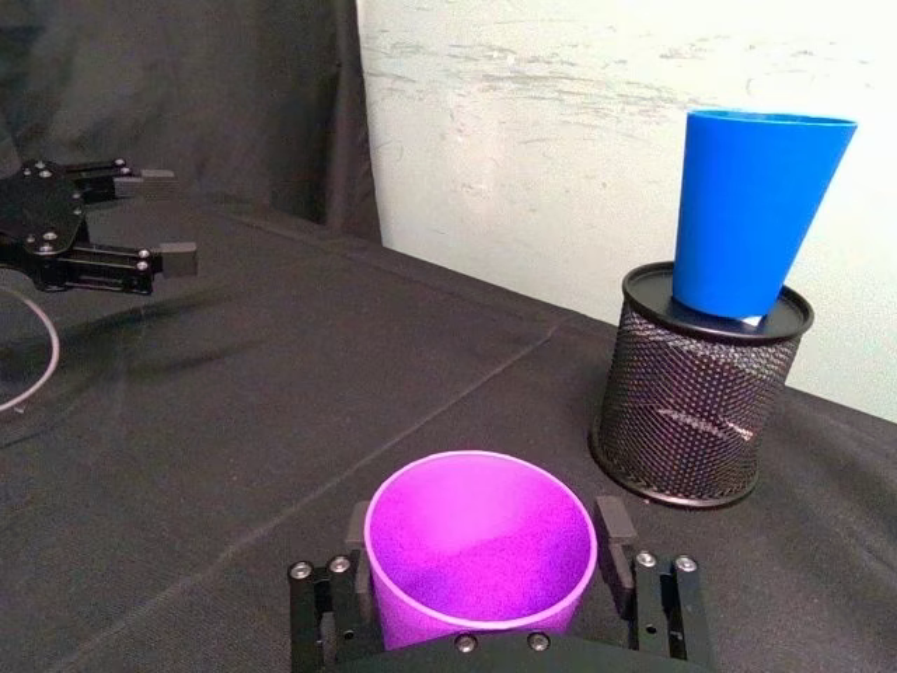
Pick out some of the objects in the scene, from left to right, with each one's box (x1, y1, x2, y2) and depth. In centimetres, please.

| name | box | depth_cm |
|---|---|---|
| black mesh holder | [590, 262, 813, 508] | 24.5 |
| blue cup | [673, 111, 856, 320] | 21.2 |

